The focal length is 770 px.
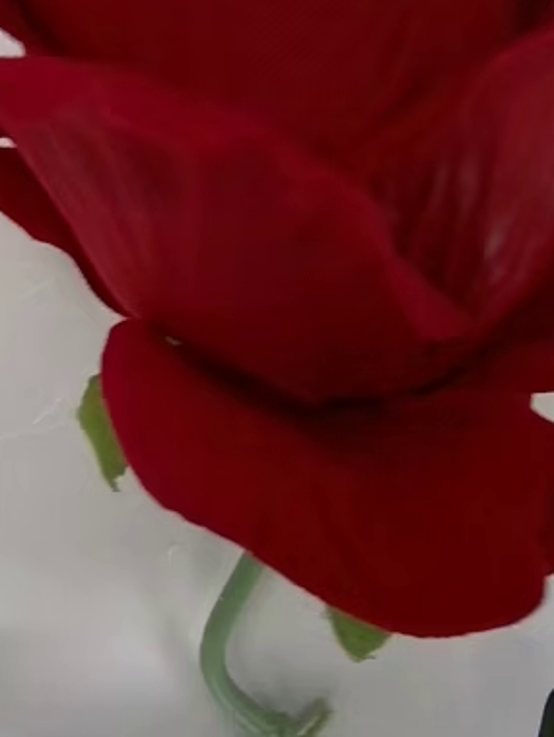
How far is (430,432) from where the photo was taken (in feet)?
0.253

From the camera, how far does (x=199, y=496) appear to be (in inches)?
2.61

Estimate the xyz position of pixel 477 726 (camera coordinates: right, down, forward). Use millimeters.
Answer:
(38, 68, 152)

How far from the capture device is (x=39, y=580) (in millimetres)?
129

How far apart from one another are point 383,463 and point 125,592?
7.6cm

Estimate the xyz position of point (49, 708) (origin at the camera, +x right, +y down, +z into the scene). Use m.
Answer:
(-0.041, 0.061, 0.136)

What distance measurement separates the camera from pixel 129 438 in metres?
0.072

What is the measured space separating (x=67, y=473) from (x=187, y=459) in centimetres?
6.3

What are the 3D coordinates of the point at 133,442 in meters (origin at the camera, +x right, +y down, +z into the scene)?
(-0.014, 0.007, 0.072)

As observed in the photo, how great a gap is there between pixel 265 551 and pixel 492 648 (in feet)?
0.332

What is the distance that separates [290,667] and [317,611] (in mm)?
12

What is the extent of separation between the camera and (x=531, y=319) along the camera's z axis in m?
0.080

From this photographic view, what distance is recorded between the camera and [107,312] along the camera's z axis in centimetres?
12.0

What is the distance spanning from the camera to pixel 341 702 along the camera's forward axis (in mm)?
146

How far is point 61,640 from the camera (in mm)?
133

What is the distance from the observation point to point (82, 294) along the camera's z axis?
118mm

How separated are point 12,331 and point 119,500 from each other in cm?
3.4
